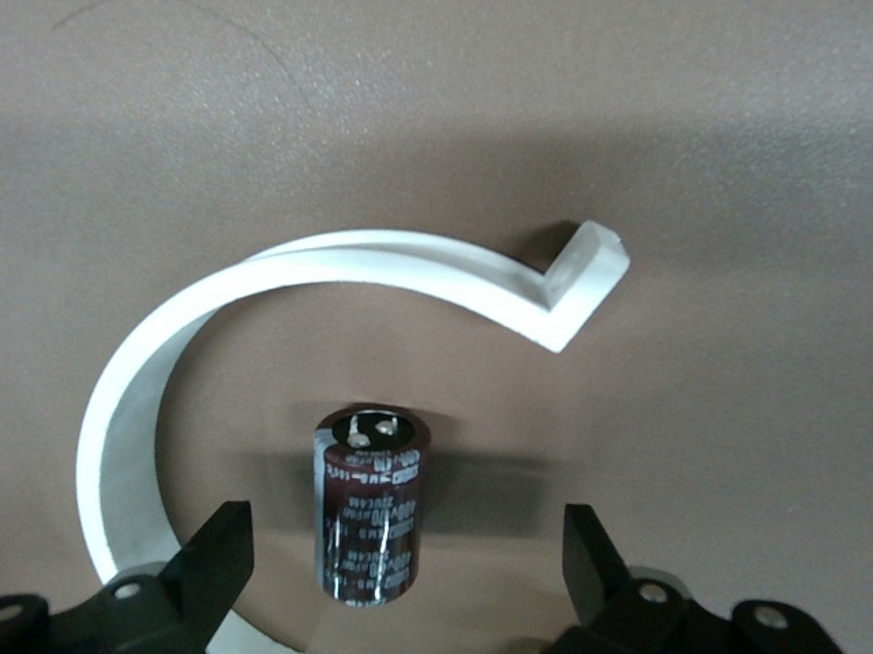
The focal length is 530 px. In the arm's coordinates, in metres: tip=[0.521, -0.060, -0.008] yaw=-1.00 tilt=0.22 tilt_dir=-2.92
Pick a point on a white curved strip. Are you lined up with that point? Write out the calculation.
White curved strip: at (126, 525)
Spot straight below the gripper: (407, 532)
Error right in the picture ~ -0.079 m
Error up in the picture ~ 0.012 m
Picture right, in the arm's axes = (cos(yaw), sin(yaw)) = (cos(-1.00), sin(-1.00)) = (0.540, -0.841)
Picture up, in the arm's axes = (-sin(yaw), cos(yaw)) = (0.841, 0.540)
Move = error right * picture right + error up * picture up = -0.079 * (0.540, -0.841) + 0.012 * (0.841, 0.540) = (-0.033, 0.073) m
Target = tip + move = (0.521, -0.060) + (-0.033, 0.073) = (0.488, 0.013) m
Length of the move = sqrt((-0.033)**2 + 0.073**2) = 0.080 m
Lined up (within 0.02 m)? 0.080 >= 0.02, so no
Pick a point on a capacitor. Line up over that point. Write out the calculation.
Capacitor: at (371, 448)
Spot straight below the gripper: (407, 532)
Error right in the picture ~ -0.004 m
Error up in the picture ~ 0.042 m
Picture right, in the arm's axes = (cos(yaw), sin(yaw)) = (cos(-1.00), sin(-1.00)) = (0.540, -0.841)
Picture up, in the arm's axes = (-sin(yaw), cos(yaw)) = (0.841, 0.540)
Move = error right * picture right + error up * picture up = -0.004 * (0.540, -0.841) + 0.042 * (0.841, 0.540) = (0.033, 0.026) m
Target = tip + move = (0.521, -0.060) + (0.033, 0.026) = (0.554, -0.034) m
Length of the move = sqrt(0.033**2 + 0.026**2) = 0.042 m
Lined up already (within 0.02 m)? 0.042 >= 0.02, so no
